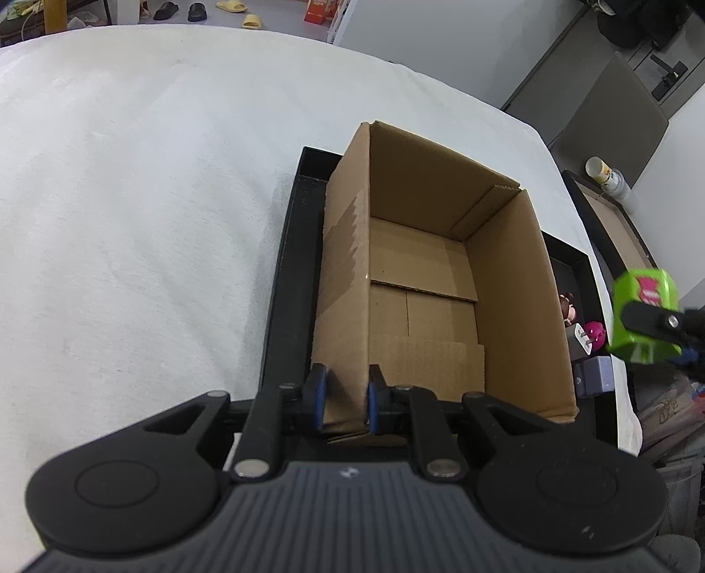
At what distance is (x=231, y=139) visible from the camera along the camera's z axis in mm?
296

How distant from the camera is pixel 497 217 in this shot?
0.265 meters

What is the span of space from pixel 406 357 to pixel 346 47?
154.6 cm

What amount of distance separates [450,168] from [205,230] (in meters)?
0.199

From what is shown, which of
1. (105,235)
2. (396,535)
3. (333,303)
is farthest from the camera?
(105,235)

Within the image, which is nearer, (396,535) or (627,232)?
(396,535)

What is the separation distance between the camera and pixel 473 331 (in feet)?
0.877

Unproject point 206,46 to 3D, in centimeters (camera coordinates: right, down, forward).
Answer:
(-21.9, -38.9, 36.6)

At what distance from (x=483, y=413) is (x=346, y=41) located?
162.3cm

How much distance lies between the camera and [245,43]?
0.397 m

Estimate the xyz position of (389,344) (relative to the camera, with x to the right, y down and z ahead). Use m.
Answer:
(0.029, 0.033, 0.228)

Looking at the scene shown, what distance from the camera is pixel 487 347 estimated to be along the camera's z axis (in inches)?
9.98

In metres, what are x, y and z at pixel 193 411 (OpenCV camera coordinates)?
(-0.045, 0.033, 0.085)

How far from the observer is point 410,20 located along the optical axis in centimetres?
104.6

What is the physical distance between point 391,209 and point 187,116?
250 mm

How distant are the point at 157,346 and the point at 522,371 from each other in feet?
0.847

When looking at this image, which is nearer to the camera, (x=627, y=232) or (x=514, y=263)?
(x=514, y=263)

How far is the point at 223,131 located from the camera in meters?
0.298

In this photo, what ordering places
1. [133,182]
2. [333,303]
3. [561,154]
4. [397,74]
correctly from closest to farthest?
[333,303] → [133,182] → [397,74] → [561,154]

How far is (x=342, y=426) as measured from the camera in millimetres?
131

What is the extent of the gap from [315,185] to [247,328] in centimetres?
15.1

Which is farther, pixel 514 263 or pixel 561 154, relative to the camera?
pixel 561 154

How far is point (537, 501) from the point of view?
0.044 metres
